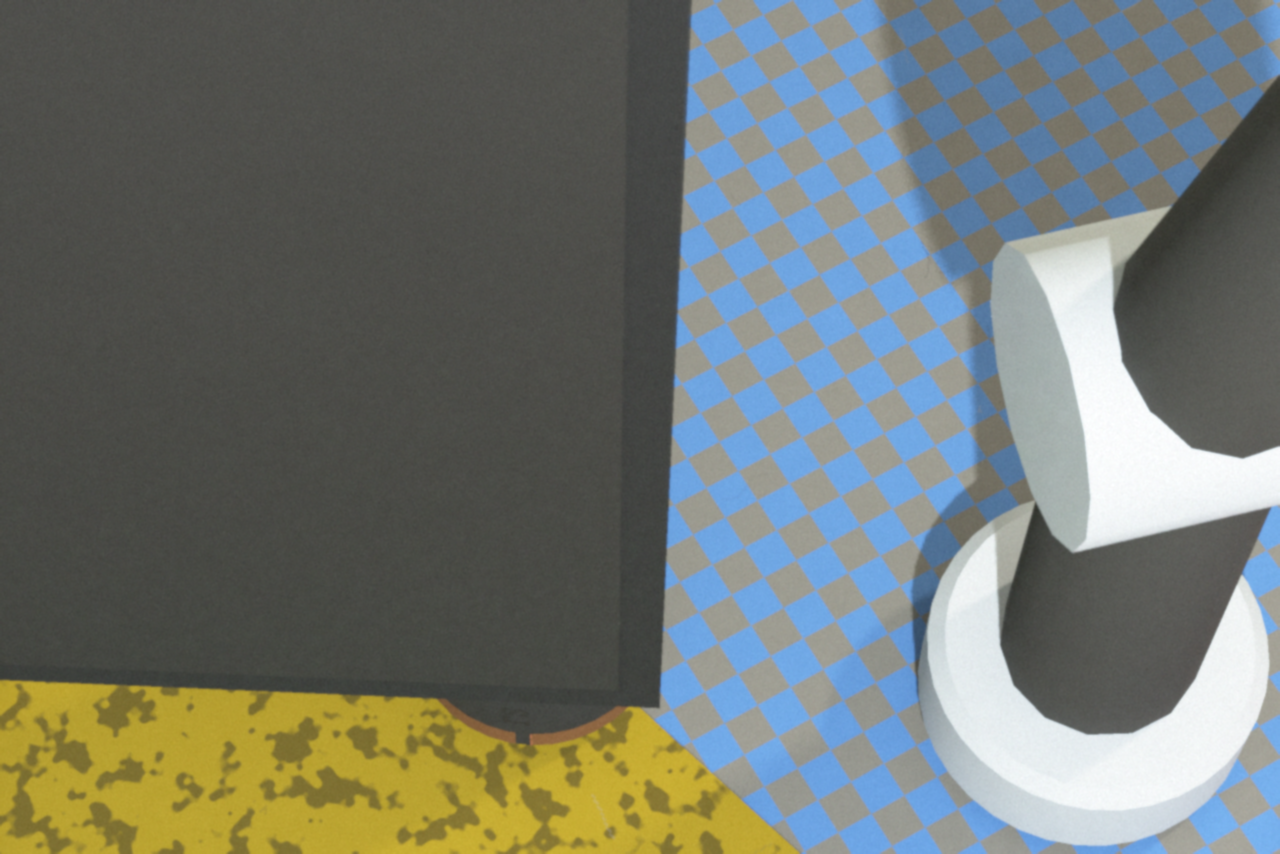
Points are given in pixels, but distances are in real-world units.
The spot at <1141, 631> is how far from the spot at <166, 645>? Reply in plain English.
approx 21.7 centimeters
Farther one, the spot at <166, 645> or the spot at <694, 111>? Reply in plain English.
the spot at <694, 111>
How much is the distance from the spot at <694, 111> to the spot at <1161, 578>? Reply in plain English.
Approximately 25.4 centimeters.
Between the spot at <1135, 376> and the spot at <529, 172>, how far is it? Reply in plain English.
Estimated: 17.4 centimeters.
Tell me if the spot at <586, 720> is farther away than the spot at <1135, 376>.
yes
